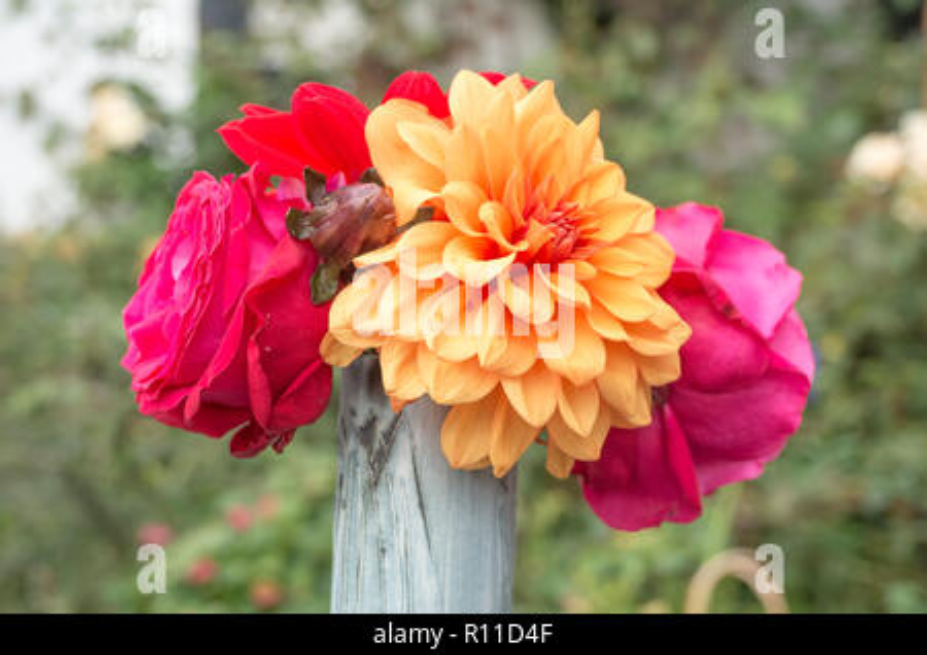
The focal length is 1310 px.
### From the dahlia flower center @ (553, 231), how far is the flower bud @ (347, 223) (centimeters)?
About 6.0 cm

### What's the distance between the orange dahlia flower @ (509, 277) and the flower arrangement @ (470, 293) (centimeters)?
About 1.3 cm

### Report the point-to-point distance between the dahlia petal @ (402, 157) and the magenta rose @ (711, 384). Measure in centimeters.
About 12.4 cm

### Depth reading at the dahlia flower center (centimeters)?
About 37.7 cm

